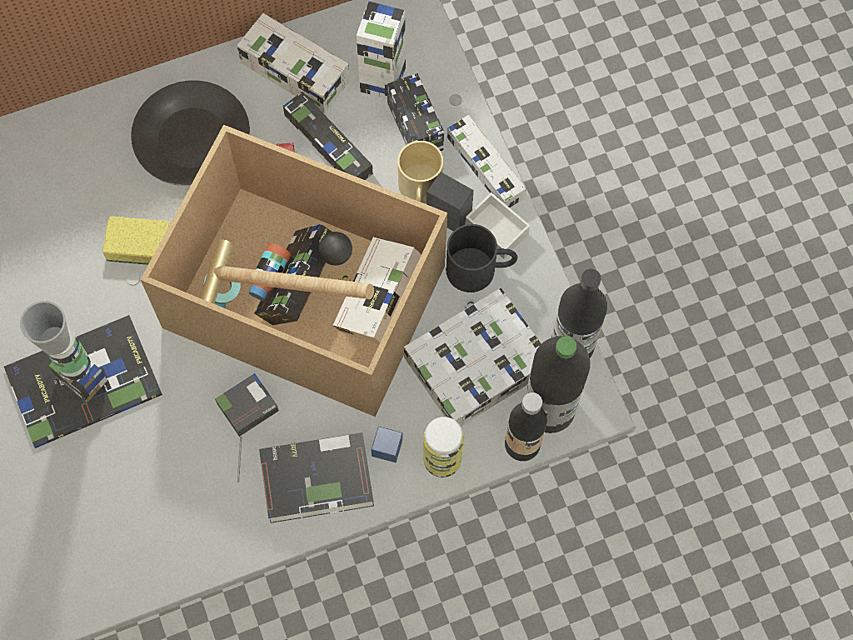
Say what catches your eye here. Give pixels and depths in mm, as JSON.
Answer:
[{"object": "book", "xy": [316, 477], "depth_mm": 2477}, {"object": "jar", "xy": [442, 447], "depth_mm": 2381}]

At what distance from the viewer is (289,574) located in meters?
3.286

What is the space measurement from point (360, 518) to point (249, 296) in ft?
1.436

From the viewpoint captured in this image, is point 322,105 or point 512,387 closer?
point 512,387

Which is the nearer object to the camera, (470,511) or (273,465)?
(273,465)

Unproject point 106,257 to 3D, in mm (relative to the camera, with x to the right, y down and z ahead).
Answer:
(-555, -108, 2633)

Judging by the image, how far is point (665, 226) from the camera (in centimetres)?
358.4

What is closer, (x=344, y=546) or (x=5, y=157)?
(x=5, y=157)

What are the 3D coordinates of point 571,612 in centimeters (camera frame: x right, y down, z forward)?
(31.0, 62.7, 326.1)

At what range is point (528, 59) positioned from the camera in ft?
12.273

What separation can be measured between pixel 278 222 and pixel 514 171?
0.430 metres

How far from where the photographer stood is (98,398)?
254.9cm

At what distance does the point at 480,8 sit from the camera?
12.439 ft

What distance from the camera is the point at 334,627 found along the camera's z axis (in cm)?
324.7

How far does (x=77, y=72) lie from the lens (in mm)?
2711

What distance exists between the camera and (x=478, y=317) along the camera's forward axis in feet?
8.375

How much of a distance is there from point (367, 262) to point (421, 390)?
0.770ft

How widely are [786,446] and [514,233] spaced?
1068mm
